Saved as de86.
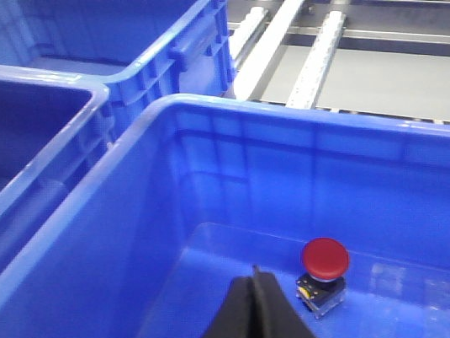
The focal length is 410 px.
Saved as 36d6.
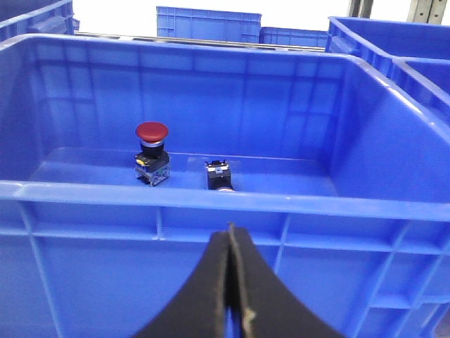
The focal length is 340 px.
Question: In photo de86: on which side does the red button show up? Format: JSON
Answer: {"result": "right"}

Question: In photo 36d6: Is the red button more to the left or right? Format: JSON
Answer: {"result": "left"}

